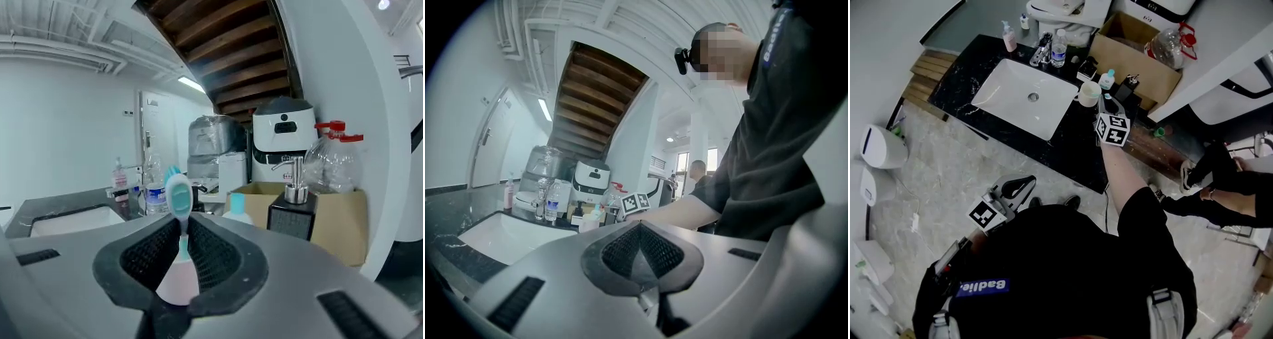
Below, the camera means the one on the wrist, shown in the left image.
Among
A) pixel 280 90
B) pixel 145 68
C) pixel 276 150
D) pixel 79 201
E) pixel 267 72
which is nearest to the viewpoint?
pixel 79 201

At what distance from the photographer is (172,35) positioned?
1183mm

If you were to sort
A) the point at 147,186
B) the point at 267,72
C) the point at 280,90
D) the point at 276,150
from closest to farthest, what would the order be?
1. the point at 147,186
2. the point at 276,150
3. the point at 267,72
4. the point at 280,90

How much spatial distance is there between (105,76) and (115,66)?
269 millimetres

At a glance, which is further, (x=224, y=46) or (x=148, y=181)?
(x=224, y=46)

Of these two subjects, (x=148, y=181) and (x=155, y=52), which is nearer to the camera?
(x=148, y=181)

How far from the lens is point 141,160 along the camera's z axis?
2.441 m

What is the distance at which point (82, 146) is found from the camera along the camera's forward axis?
59.01 inches

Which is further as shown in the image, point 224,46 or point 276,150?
point 224,46

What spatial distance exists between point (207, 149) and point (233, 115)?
4.067 feet

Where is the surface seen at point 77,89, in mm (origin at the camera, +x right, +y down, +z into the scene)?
(-2050, -1189, 1253)

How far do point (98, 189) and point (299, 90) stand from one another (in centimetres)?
247.1

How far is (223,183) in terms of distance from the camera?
929 millimetres

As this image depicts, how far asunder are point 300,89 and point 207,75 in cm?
134.4

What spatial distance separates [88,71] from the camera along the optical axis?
130.8 cm

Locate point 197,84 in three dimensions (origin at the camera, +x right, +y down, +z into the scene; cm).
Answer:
(-26.7, -194.8, 276.2)

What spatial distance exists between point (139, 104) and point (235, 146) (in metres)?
2.131

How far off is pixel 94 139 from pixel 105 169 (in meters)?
0.554

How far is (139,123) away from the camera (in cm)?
233.2

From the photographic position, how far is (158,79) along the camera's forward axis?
2.537 meters

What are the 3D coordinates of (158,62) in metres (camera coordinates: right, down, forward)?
(-0.889, -1.911, 1.868)

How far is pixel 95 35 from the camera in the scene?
0.804 meters

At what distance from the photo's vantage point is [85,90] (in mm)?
1365
